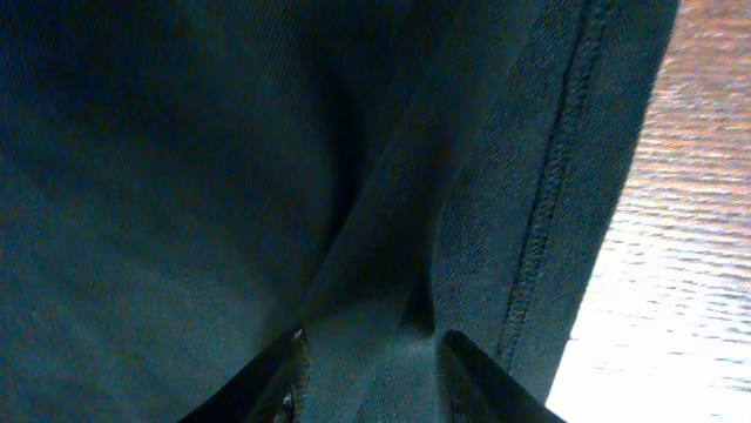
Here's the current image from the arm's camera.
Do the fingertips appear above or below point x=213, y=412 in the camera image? above
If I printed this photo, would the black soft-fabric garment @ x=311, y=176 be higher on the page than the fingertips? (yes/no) yes
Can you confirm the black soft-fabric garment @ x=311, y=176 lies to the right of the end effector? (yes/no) no
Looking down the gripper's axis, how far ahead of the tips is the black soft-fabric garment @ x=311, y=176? 3.0 cm
